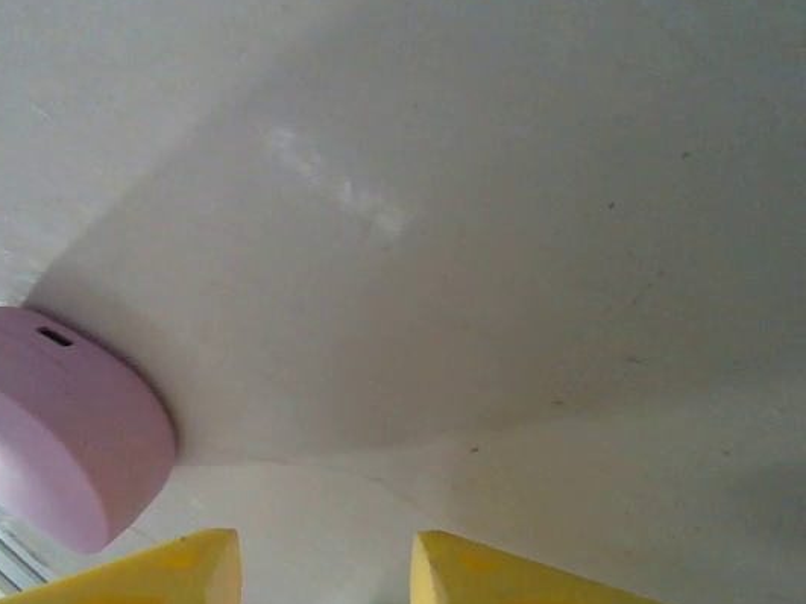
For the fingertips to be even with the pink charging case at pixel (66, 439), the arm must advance 1.6 cm.
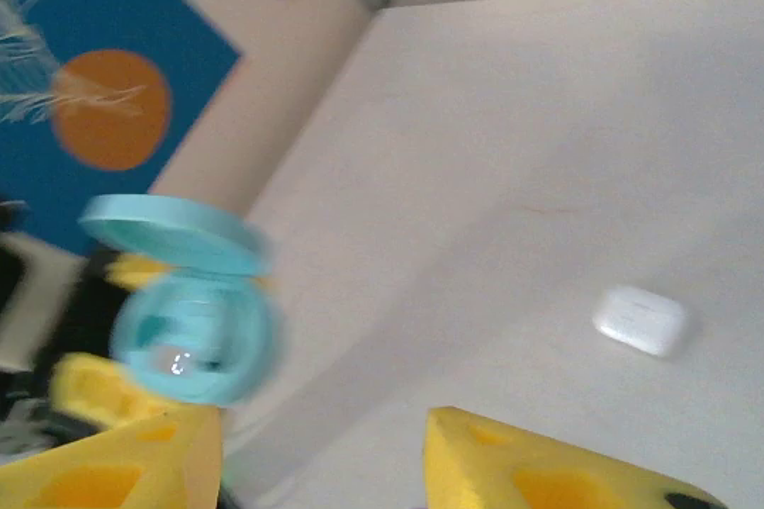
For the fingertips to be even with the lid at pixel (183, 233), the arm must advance 7.2 cm.
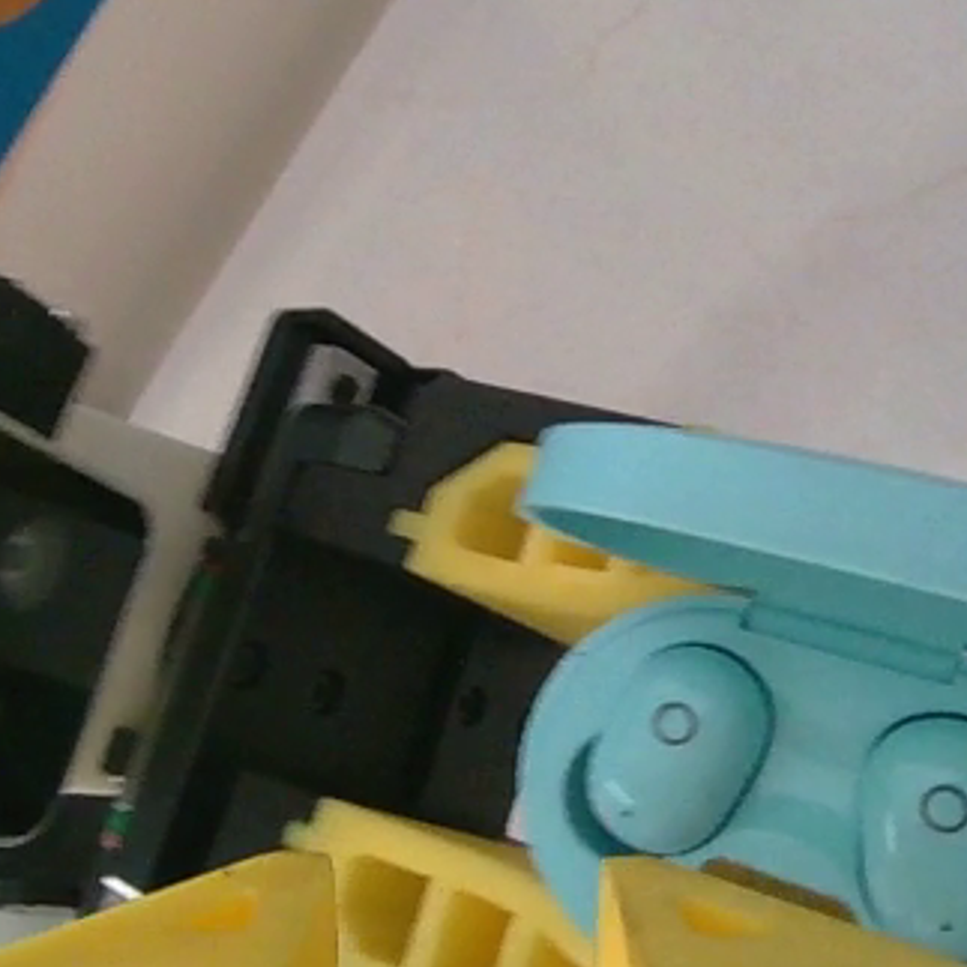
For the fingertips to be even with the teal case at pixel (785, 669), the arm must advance 2.7 cm.
